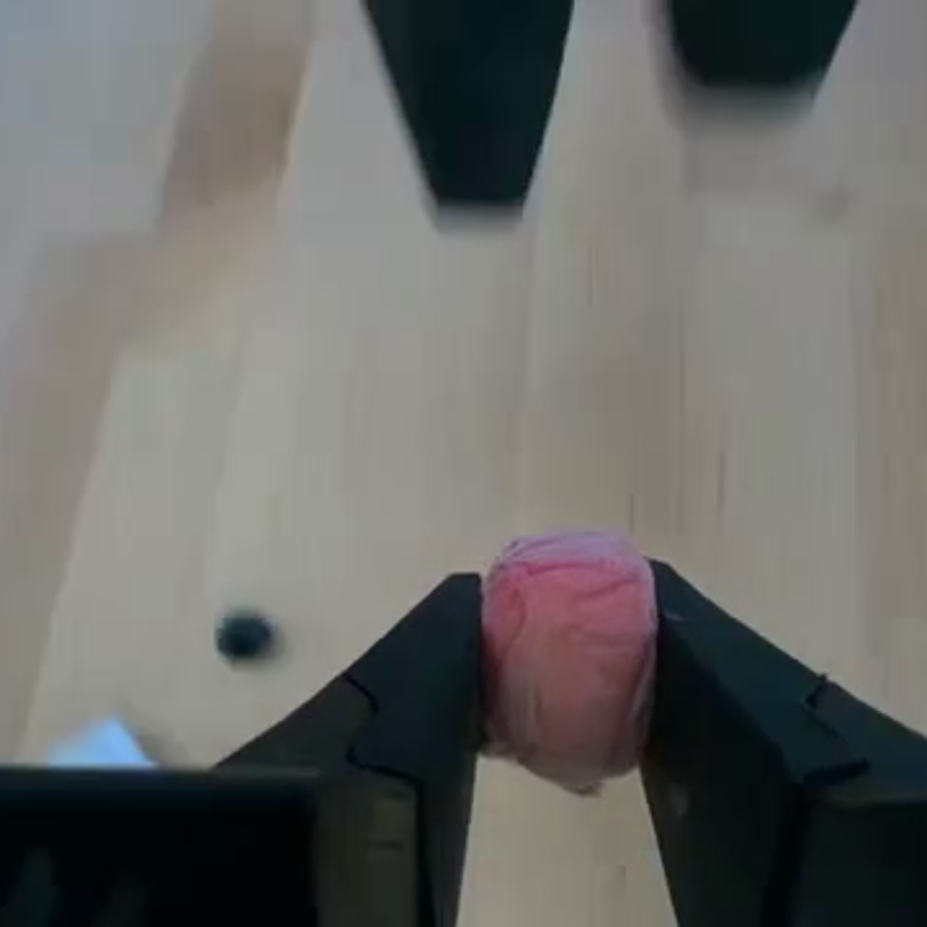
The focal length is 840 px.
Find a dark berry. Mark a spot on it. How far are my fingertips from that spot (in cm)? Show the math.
Where the fingertips would meet: at (545, 616), depth ~ 11.0 cm
Dark berry: at (248, 634), depth ~ 22.8 cm
Forward = object depth - fingertip depth = 22.8 - 11.0 = 11.8 cm
Right of the fingertips ~ -7.0 cm
Down from the fingertips ~ 2.6 cm
Total distance = sqrt(forward**2 + right**2 + down**2) = sqrt(11.8**2 + (-7.0)**2 + 2.6**2) = 14.0 cm
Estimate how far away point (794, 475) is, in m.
0.217
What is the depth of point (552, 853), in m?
0.198
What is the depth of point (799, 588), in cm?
20.8
